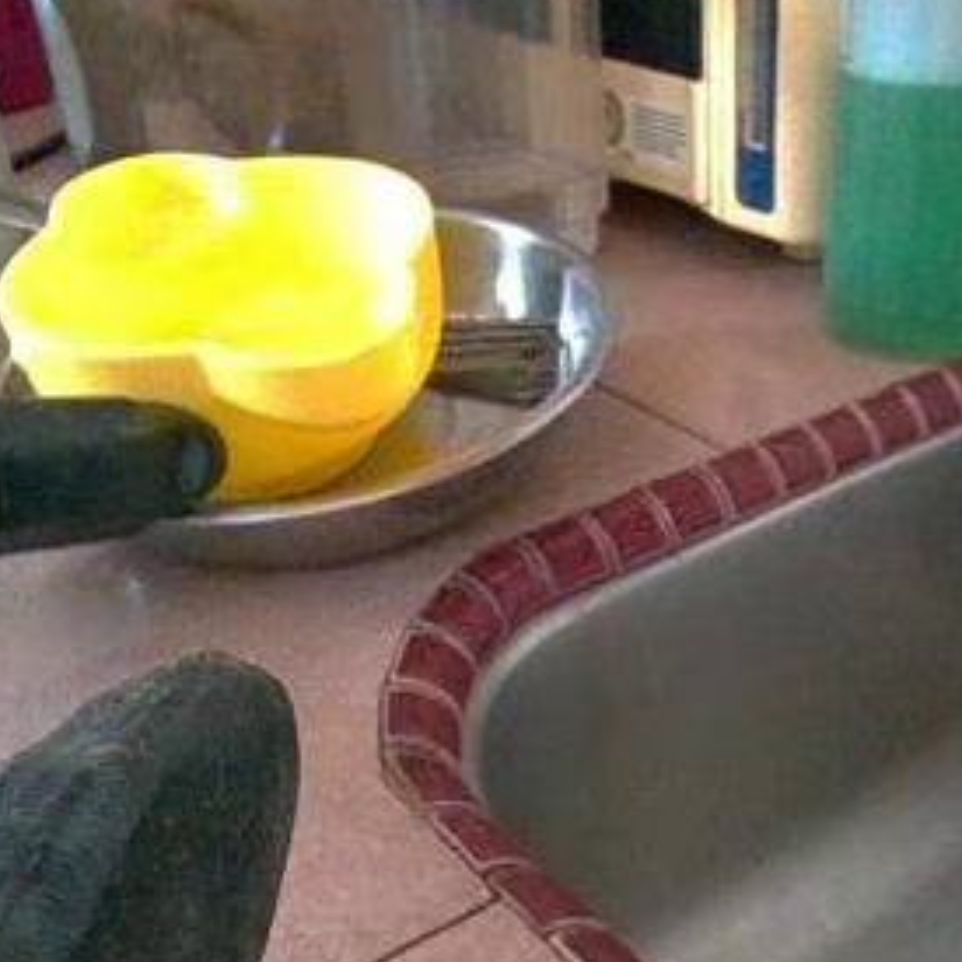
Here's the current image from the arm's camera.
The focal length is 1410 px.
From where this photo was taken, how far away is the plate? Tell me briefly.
Maybe 35.8 cm.

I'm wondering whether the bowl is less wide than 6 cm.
no

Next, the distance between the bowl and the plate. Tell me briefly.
They're about 7.1 cm apart.

